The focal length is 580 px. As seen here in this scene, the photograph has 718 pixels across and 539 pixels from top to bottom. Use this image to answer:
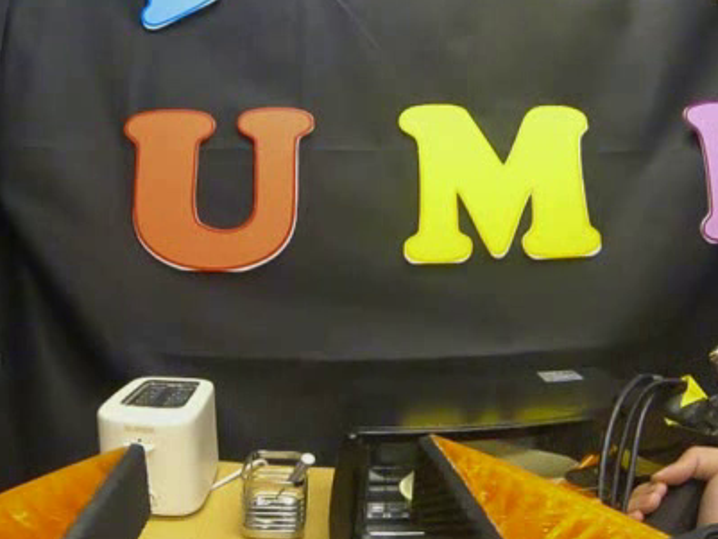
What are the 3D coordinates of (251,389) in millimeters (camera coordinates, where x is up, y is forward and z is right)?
(-217, 871, -163)

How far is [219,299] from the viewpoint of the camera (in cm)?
87.7

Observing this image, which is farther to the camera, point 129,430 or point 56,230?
point 56,230

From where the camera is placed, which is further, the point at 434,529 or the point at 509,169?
the point at 509,169

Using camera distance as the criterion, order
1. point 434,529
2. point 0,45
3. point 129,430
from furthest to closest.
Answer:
point 0,45 → point 129,430 → point 434,529

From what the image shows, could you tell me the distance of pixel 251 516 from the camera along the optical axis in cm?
58.9

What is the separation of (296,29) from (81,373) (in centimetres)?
76.9

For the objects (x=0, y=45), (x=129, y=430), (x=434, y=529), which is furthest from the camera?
(x=0, y=45)

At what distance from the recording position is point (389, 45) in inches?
35.21

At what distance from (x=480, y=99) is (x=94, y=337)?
77.8 cm

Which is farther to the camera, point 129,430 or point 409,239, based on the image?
point 409,239

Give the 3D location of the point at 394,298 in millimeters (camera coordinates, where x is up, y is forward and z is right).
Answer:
(-51, 889, 56)

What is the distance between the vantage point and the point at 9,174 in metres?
0.81

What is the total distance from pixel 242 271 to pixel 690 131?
830 millimetres

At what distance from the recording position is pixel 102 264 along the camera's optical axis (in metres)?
0.86

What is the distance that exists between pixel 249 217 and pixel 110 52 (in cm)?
41.0

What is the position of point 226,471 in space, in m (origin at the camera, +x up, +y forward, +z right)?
(-0.333, 0.758, -0.179)

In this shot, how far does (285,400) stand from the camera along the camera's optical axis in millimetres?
874

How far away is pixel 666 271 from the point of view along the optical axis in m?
0.89

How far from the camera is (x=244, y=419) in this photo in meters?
0.87

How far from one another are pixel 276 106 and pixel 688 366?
2.900ft

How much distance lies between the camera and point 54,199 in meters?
0.83

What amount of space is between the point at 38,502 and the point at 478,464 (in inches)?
4.22
